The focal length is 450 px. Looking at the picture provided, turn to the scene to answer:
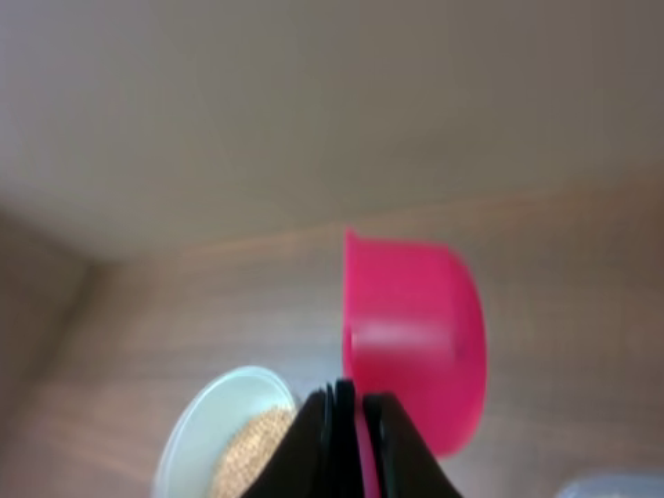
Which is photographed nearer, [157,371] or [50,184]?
[157,371]

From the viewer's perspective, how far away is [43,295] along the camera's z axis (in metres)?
0.99

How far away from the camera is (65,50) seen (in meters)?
0.49

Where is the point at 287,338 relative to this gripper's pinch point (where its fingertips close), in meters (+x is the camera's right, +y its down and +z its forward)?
(-0.061, 0.080, 0.485)

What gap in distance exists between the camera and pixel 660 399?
0.33 m

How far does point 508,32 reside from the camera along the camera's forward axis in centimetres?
32.8

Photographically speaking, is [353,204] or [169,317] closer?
[353,204]

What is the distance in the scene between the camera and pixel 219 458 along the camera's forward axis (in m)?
0.46

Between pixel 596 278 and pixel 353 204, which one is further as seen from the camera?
pixel 353 204

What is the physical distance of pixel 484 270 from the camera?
47.4 centimetres

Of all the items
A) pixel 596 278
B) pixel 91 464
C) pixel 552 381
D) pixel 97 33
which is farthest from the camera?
pixel 91 464

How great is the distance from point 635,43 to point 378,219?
0.35 metres

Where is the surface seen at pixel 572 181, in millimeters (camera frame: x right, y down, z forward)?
(244, -68, 442)

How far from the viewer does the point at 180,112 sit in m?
0.53

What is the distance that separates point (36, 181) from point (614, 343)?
0.88 m

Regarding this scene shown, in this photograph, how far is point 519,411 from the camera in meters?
0.38

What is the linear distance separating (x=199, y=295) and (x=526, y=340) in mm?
515

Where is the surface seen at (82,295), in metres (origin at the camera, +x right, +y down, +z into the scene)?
(-0.534, 0.099, 0.986)

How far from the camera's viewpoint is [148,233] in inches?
33.15

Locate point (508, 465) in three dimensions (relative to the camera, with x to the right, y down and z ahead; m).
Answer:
(0.146, 0.178, 0.361)

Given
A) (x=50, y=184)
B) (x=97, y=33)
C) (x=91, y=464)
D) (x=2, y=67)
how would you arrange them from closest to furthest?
(x=97, y=33)
(x=2, y=67)
(x=91, y=464)
(x=50, y=184)

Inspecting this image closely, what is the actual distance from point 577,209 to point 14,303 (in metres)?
1.04

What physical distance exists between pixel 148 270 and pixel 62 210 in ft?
0.63

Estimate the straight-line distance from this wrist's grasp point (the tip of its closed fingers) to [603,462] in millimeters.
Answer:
331

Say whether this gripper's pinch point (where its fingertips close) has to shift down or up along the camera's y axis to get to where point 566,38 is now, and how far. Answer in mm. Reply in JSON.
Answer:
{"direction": "up", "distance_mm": 190}

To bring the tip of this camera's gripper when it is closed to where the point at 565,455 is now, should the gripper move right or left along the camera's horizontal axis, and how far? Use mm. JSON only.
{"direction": "right", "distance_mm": 179}

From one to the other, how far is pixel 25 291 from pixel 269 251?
60.5cm
